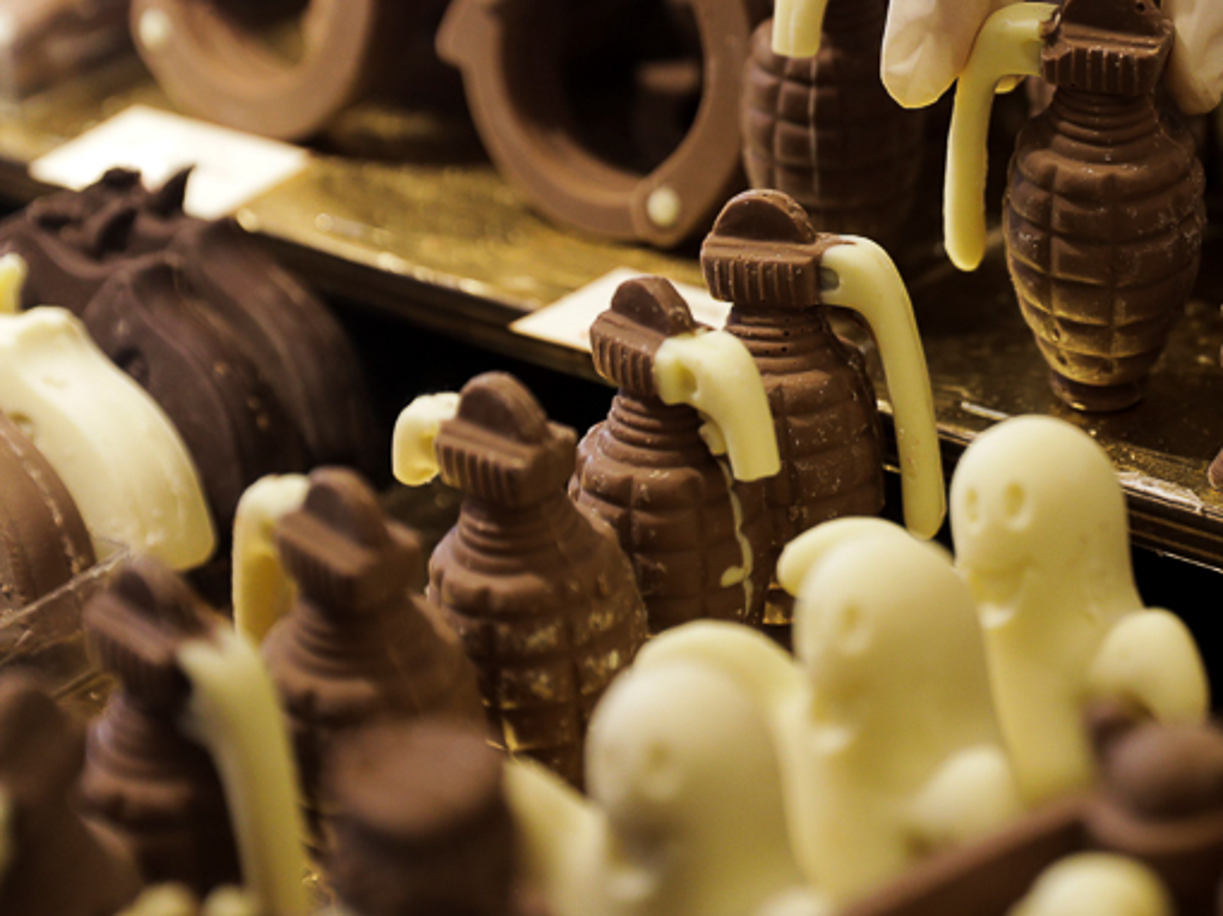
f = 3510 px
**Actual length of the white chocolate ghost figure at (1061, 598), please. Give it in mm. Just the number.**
56

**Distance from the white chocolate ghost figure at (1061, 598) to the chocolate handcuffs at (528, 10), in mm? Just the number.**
270

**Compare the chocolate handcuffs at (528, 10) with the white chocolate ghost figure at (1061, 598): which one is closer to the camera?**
white chocolate ghost figure

